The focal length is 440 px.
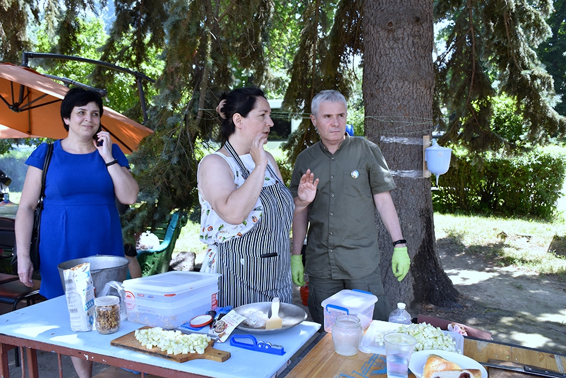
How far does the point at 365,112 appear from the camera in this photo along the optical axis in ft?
13.7

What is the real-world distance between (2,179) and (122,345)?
7.35 metres

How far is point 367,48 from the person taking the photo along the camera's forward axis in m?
4.07

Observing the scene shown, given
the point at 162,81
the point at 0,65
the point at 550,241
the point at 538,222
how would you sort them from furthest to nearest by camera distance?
the point at 538,222 > the point at 550,241 > the point at 0,65 > the point at 162,81

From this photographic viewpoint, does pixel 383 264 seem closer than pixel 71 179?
No

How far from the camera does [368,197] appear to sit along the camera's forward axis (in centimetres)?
265

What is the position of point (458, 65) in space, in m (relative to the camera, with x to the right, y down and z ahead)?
(2.19, -1.53, 5.43)

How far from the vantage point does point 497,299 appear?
15.8ft

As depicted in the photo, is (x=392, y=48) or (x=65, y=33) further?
(x=65, y=33)

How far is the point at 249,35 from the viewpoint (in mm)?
4918

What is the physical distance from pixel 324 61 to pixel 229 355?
161 inches

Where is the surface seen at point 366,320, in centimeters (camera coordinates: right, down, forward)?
(36, 56, 187)

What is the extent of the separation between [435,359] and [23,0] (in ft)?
20.4

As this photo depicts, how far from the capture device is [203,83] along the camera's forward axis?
12.4 ft

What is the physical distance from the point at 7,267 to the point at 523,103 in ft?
20.3

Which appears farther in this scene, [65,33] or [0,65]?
[65,33]

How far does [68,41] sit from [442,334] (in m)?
5.15

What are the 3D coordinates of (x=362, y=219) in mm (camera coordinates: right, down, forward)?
(476, 183, 2623)

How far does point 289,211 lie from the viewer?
238 cm

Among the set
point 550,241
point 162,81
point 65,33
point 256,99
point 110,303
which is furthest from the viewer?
point 550,241

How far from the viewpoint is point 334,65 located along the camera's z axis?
5.12 meters

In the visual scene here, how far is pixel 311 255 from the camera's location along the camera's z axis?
8.91 feet

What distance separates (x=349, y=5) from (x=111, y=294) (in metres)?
4.33
